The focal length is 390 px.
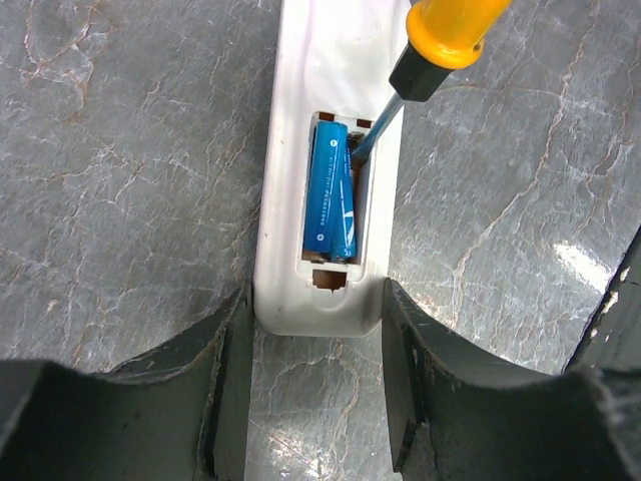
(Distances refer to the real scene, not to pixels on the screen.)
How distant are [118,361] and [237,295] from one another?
0.053 meters

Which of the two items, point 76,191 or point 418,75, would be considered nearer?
point 418,75

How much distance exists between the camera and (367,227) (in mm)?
143

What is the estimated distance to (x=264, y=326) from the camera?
0.455ft

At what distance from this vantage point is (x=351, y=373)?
0.160 m

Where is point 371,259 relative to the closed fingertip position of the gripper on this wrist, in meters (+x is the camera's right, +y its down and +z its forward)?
(0.018, -0.013, -0.006)

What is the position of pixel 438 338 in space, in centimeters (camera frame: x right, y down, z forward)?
(2.6, 2.3, 9.2)

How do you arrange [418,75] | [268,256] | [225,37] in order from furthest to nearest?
[225,37] → [268,256] → [418,75]

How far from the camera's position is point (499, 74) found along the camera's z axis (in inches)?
7.32

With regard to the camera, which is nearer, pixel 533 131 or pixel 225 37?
pixel 225 37

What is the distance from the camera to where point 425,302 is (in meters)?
0.170

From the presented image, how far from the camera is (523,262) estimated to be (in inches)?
7.19

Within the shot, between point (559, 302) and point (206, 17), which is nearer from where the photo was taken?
point (206, 17)

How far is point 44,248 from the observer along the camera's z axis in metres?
0.137

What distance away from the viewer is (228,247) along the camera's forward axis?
0.152 metres

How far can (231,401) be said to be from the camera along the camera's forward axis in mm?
96

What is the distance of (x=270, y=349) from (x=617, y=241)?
7.06 inches

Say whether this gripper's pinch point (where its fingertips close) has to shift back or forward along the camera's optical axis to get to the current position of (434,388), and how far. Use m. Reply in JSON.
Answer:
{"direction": "back", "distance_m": 0.077}

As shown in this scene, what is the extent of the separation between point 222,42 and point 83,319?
0.386 feet

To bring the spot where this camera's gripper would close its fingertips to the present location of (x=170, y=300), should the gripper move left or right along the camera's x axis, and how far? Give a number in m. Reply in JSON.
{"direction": "left", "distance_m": 0.056}

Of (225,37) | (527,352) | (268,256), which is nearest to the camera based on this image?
(268,256)

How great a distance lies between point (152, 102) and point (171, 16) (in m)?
0.036

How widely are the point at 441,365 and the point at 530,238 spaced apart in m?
0.136

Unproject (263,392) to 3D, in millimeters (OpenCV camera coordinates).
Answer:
(-24, 59, 152)

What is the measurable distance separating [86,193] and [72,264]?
26mm

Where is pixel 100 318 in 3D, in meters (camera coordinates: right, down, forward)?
(-0.081, 0.028, 0.140)

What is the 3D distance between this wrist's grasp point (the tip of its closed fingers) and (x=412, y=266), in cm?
4.5
